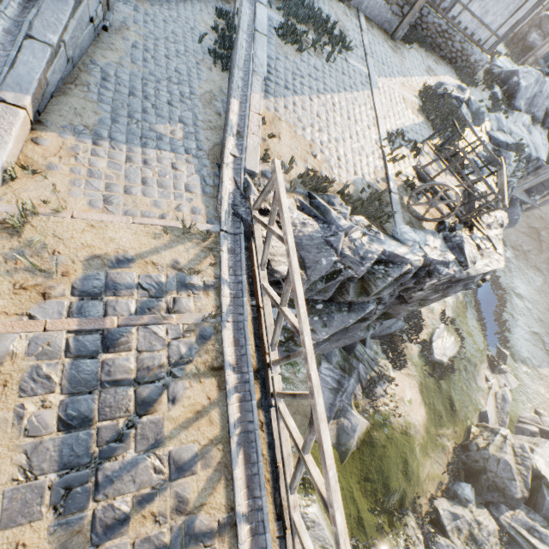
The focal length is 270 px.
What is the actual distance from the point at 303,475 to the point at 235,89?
12.9 meters

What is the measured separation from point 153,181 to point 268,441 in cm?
447

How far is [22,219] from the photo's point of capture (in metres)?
3.42

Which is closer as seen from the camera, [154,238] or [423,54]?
[154,238]

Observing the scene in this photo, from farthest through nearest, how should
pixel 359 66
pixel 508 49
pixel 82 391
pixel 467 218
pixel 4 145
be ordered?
pixel 508 49 > pixel 359 66 > pixel 467 218 > pixel 4 145 > pixel 82 391

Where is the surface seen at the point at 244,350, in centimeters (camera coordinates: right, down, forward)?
(-44, 112, 405)

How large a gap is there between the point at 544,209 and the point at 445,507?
35271mm

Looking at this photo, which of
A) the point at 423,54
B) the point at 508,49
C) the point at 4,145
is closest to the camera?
the point at 4,145

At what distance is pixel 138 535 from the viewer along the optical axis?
115 inches

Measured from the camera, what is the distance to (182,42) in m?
7.57

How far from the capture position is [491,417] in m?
18.4

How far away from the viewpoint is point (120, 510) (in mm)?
2938

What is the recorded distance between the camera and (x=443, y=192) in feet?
22.1

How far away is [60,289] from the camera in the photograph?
339 centimetres

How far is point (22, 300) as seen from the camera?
10.5ft

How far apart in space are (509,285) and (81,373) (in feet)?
116

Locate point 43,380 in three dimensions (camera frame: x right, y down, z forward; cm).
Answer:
(-256, 117, 304)

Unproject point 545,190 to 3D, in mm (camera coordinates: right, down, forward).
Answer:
(19827, -6190, 20109)

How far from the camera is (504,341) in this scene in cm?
2356

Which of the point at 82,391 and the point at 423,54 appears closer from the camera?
the point at 82,391

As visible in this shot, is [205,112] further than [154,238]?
Yes

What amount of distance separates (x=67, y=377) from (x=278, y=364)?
252cm

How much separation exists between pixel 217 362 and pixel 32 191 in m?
3.46
